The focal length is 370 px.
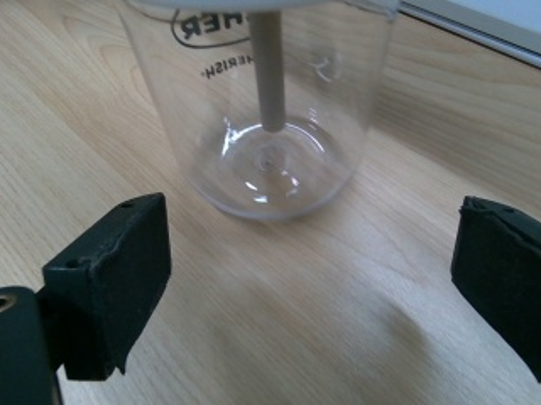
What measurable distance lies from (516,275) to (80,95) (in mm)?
197

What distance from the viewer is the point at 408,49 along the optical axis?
194mm

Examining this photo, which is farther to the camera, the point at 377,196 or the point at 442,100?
the point at 442,100

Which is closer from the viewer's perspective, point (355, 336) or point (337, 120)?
point (355, 336)

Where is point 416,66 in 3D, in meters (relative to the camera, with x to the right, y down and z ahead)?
(0.075, -0.070, 0.186)

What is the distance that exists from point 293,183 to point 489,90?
4.34 inches

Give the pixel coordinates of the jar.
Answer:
[267,110]

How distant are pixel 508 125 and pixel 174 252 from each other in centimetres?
15.3

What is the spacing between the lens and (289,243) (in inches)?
5.25

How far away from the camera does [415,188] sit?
144mm

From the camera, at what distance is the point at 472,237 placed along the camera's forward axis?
8.4cm

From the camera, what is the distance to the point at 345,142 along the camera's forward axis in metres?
0.159

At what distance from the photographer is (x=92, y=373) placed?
0.215 ft

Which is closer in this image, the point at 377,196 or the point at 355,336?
the point at 355,336

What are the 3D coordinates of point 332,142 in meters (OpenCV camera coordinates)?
(0.027, -0.026, 0.160)

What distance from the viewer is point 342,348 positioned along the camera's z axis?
0.367ft

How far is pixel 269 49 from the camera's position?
0.400ft

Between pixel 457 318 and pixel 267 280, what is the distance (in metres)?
0.062
